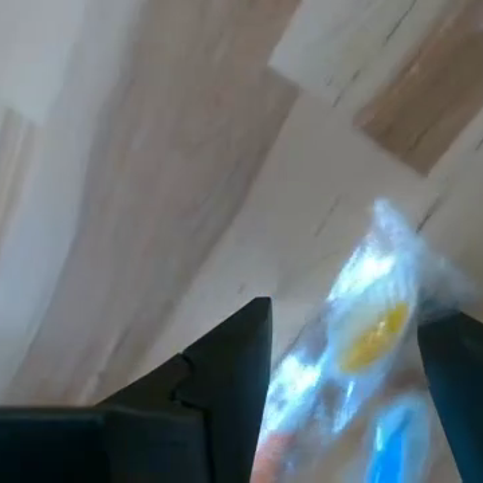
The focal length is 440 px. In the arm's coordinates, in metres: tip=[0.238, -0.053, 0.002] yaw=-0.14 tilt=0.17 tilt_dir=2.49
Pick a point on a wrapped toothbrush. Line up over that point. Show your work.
Wrapped toothbrush: at (380, 287)
Spot straight below the gripper: (344, 305)
Gap right in the picture ~ 0.009 m
Gap up in the picture ~ 0.006 m
Picture right, in the arm's axes = (cos(yaw), sin(yaw)) = (cos(-0.14), sin(-0.14)) = (0.990, -0.140)
Picture up, in the arm's axes = (-sin(yaw), cos(yaw)) = (0.140, 0.990)
Move = gap right * picture right + gap up * picture up = 0.009 * (0.990, -0.140) + 0.006 * (0.140, 0.990) = (0.010, 0.005) m
Goal = tip + move = (0.238, -0.053) + (0.010, 0.005) = (0.248, -0.048) m
Distance to move = sqrt(0.010**2 + 0.005**2) = 0.011 m
Lined up before the move (within 0.02 m)? 0.011 < 0.02, so yes
